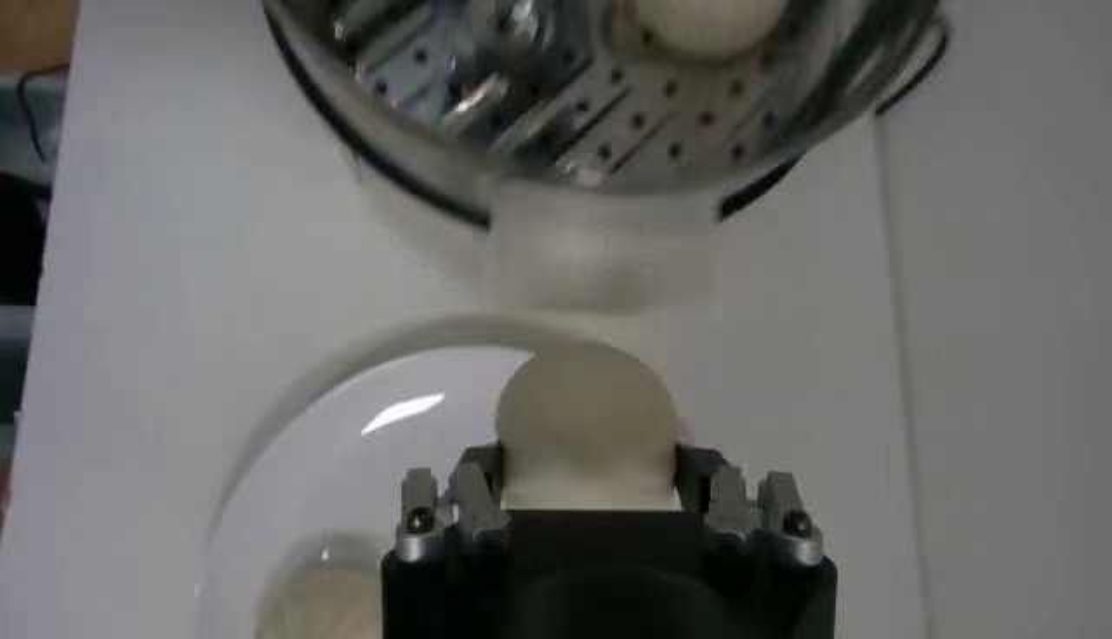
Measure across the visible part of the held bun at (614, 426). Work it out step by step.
Real size ≈ 7.2 cm
Endpoints: (496, 426), (680, 426)
Size in the image = 680 − 496 = 184 px
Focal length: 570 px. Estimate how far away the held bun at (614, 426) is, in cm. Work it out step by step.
Distance = focal length × real size / size in the image = 570 × 7.2 / 184 = 22.3 cm
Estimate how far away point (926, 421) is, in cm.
41.5
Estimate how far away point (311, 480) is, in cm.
35.0
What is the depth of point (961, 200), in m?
0.38
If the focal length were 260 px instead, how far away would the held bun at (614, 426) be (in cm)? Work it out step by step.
Distance = focal length × real size / size in the image = 260 × 7.2 / 184 = 10.2 cm
